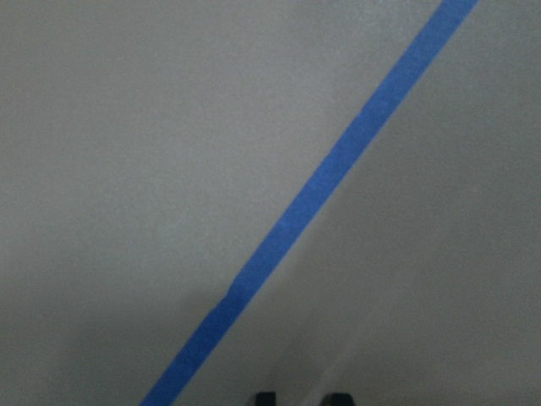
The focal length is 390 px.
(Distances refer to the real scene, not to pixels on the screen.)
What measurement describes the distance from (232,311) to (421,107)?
10.5 cm

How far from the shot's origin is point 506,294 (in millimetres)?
149

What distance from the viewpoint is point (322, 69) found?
14.4 centimetres

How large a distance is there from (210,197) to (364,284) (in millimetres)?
68

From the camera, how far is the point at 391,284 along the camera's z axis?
15.0 cm

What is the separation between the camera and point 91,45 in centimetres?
14.6

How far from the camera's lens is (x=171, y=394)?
0.513ft

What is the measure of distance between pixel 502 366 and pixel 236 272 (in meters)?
0.110

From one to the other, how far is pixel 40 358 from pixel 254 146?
0.120 metres

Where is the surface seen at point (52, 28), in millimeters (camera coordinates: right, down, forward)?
(-82, -65, 146)

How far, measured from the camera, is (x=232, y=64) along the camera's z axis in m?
0.145

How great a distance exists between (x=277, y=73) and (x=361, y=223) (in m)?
0.064

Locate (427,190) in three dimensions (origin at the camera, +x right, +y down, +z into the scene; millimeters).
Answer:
(58, -4, 147)

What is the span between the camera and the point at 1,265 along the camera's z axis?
154 millimetres

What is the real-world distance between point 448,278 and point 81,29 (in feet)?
0.549

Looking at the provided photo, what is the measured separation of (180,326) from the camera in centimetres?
15.4

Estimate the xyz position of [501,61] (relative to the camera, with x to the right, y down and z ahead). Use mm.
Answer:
(83, -51, 141)

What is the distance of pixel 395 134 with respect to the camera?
145 millimetres
